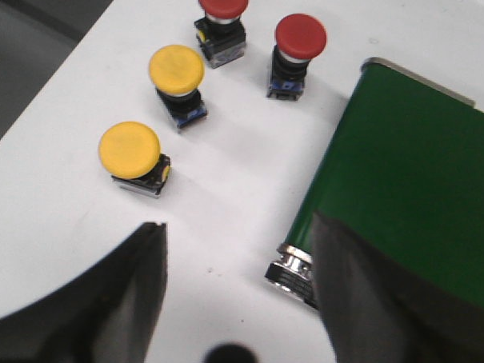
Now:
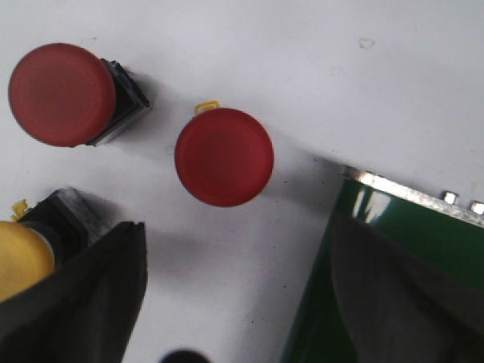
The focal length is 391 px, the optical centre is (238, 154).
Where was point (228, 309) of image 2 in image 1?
[276, 182]
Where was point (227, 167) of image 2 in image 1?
[303, 38]
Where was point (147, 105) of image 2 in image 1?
[245, 43]
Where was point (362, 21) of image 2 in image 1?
[371, 28]
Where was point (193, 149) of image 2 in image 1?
[286, 27]
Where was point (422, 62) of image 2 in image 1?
[407, 54]
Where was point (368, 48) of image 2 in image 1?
[375, 42]
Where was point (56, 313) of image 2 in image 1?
on the gripper
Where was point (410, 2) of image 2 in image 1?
[399, 24]
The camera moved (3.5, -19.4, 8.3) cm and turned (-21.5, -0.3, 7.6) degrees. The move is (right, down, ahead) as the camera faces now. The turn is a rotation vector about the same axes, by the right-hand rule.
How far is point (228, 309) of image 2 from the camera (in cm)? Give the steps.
In image 1: (276, 182)
Lens distortion: small
Without the rotation = (276, 182) rotated by (21.5, 0.3, -7.6) degrees = (273, 26)
Parallax in y = 26 - 309 = -283 px
Pixels from centre = 26 - 154 = -128 px
Depth = (focal length * move down - pixels from centre * move ahead) / parallax = (391 * (-19.4) - (-128) * 8.3) / (-283) = (-7585.4 - (-1062.4)) / (-283) = -6523 / (-283) = 23.0 cm
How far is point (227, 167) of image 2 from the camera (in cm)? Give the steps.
In image 1: (303, 38)
Lens distortion: small
Without the rotation = (303, 38) rotated by (21.5, 0.3, -7.6) degrees = (289, -162)
Parallax in y = -162 - 167 = -329 px
Pixels from centre = -162 - 154 = -316 px
Depth = (focal length * move down - pixels from centre * move ahead) / parallax = (391 * (-19.4) - (-316) * 8.3) / (-329) = (-7585.4 - (-2622.8)) / (-329) = -4962.6 / (-329) = 15.1 cm
